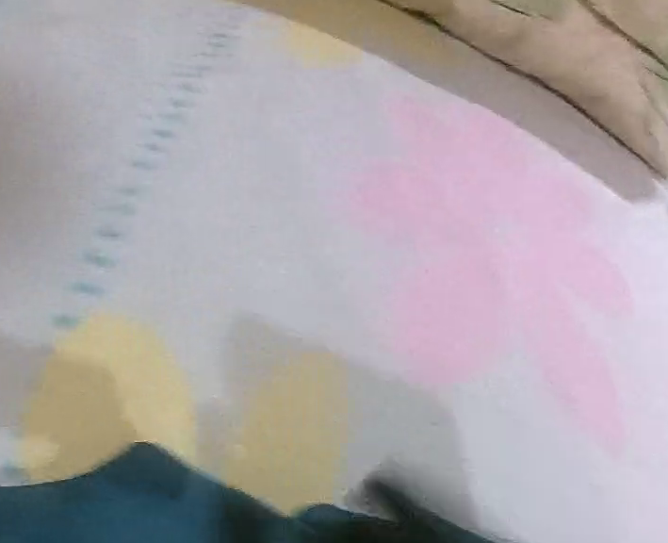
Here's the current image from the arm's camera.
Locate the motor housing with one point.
not in this picture

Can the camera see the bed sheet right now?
yep

